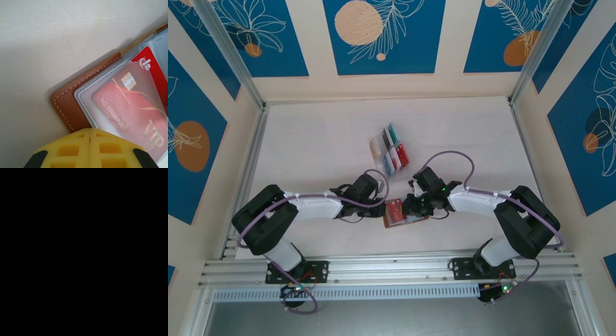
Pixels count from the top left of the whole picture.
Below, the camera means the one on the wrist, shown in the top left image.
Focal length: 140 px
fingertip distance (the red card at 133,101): 38 millimeters
